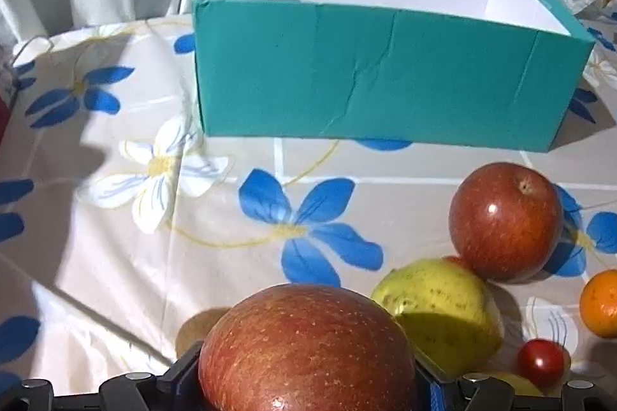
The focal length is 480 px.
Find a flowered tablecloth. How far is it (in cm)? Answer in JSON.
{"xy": [113, 227], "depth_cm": 28.6}
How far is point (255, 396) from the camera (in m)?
0.098
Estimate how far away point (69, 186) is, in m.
0.307
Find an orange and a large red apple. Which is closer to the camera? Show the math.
Orange: pixel (607, 303), depth: about 23.2 cm
Large red apple: pixel (307, 380), depth: about 9.7 cm
Comparison: 9.7 < 23.2
Answer: large red apple
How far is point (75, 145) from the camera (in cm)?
33.4
